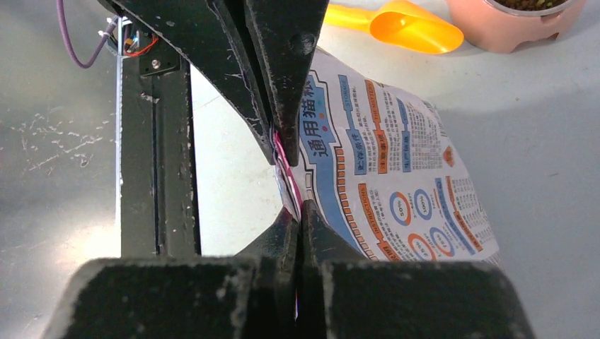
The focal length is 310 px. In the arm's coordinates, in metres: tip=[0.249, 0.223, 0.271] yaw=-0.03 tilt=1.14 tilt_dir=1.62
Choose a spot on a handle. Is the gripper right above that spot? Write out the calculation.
Handle: pixel (349, 18)
Where the gripper would land: (339, 231)
Offset right in the picture ≈ 0.027 m
Offset up in the picture ≈ 0.294 m
Picture right, in the arm's axes = (cos(yaw), sin(yaw)) = (cos(-0.03), sin(-0.03)) = (1.000, -0.030)
Picture up, in the arm's axes = (-sin(yaw), cos(yaw)) = (0.030, 1.000)
Move = offset right × picture right + offset up × picture up = 0.027 × (1.000, -0.030) + 0.294 × (0.030, 1.000) = (0.036, 0.293) m
Goal = tip + move = (0.249, 0.223) + (0.036, 0.293) = (0.285, 0.516) m
Length of the move = √(0.036² + 0.293²) = 0.295 m
Lined up (within 0.02 m)? 0.295 ≥ 0.02, so no
